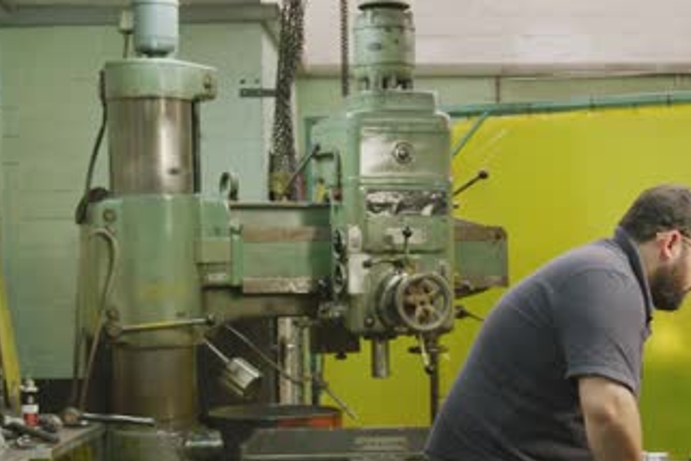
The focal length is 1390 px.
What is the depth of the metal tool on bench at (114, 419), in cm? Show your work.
Endpoints: (59, 414), (153, 426)
True size ~ 25.3 cm
Apparent size = sqrt((153 - 59)**2 + (426 - 414)**2) = 95 px
Depth = focal length * true size / apparent size = 1390 * 25.3 / 95 = 370.2 cm
